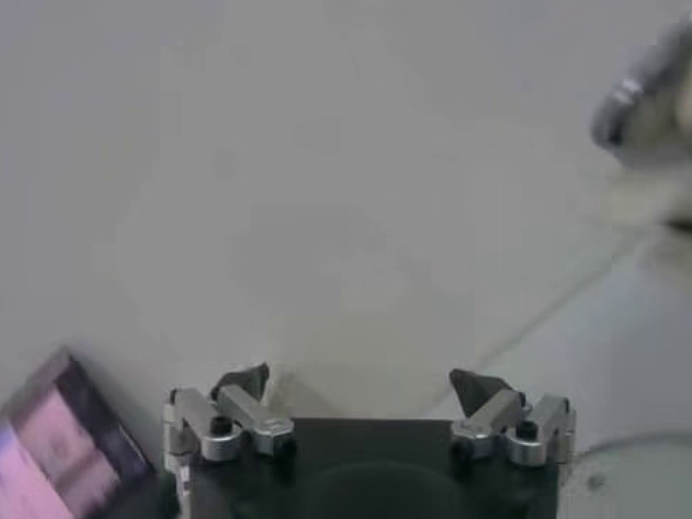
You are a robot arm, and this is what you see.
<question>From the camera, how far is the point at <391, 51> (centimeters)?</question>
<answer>60.0</answer>
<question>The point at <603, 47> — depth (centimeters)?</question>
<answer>57.2</answer>
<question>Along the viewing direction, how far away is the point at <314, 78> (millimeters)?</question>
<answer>616</answer>
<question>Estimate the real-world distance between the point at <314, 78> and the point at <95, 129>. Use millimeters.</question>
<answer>328</answer>
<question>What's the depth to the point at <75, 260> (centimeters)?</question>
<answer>70.4</answer>
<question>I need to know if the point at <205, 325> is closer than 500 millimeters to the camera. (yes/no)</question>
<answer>No.</answer>
